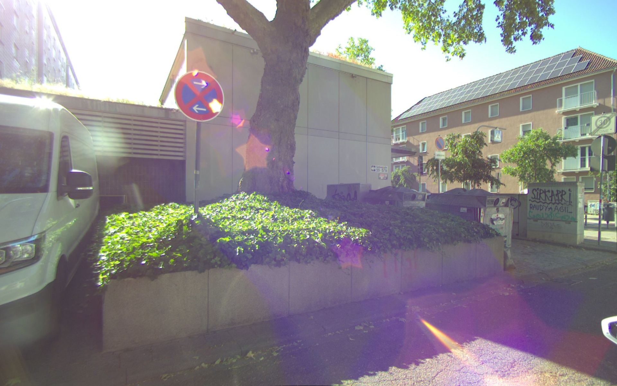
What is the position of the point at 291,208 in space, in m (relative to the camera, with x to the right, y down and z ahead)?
(-0.33, 0.22, 5.61)

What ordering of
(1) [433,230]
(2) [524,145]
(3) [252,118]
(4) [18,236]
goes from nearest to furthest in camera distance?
1. (4) [18,236]
2. (1) [433,230]
3. (3) [252,118]
4. (2) [524,145]

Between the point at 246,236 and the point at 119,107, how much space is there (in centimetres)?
875

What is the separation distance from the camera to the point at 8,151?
3887 mm

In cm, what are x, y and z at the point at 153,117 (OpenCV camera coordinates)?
(-534, -252, 1073)

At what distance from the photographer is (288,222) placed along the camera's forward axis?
4.80 metres

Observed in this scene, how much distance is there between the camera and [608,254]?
8425 mm

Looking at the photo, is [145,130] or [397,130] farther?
[397,130]

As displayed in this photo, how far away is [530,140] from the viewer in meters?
24.6

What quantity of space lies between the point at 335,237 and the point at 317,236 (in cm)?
27

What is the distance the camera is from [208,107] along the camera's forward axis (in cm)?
408

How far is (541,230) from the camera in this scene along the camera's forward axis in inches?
415

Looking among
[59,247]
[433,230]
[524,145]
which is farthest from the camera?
[524,145]

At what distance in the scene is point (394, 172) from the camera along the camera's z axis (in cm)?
4556

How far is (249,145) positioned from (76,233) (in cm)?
407

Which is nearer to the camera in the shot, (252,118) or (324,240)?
(324,240)

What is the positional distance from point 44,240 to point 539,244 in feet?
38.4

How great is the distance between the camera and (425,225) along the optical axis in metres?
5.48

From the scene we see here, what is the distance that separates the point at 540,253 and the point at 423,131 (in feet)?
128

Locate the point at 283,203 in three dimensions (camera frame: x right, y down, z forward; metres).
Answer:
(-0.56, 0.17, 6.64)

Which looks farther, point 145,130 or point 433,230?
point 145,130

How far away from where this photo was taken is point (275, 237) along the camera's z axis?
4005 millimetres

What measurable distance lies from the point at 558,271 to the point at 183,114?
7.77 metres
